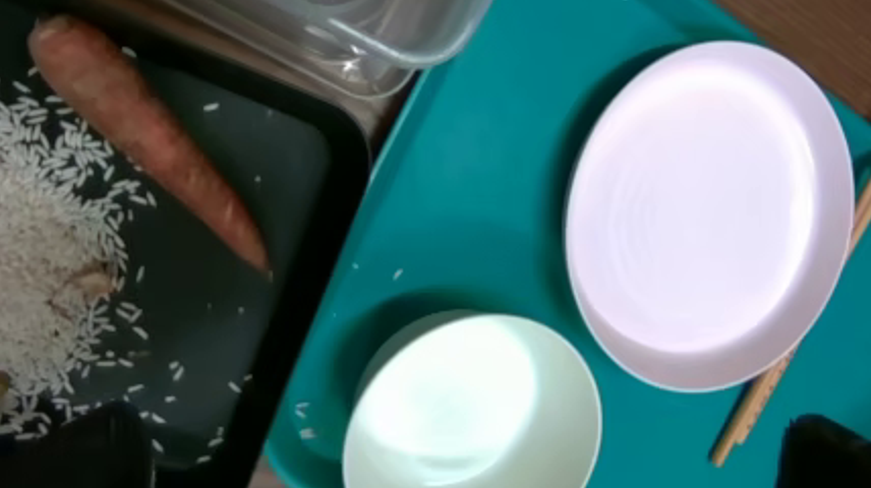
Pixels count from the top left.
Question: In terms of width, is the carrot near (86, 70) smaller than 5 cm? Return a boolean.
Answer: true

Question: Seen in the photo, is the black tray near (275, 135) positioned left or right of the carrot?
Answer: right

